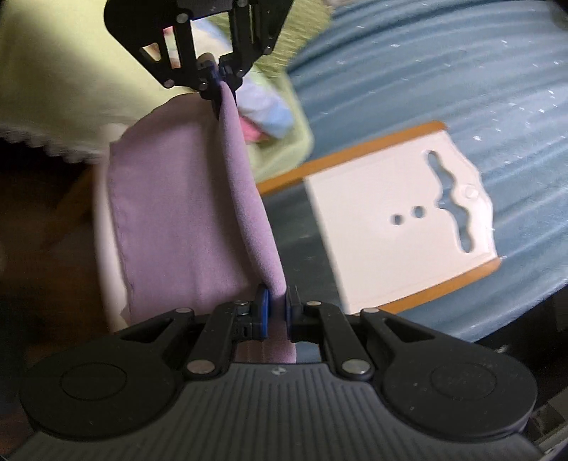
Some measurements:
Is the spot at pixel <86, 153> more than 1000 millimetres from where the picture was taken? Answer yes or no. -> No
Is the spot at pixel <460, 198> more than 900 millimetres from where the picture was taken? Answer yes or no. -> No
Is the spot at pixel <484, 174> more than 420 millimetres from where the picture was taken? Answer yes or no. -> Yes
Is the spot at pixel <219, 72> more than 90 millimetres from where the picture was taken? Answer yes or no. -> Yes
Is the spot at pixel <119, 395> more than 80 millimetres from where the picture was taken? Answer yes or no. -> No
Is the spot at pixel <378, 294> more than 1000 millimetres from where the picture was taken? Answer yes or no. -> No
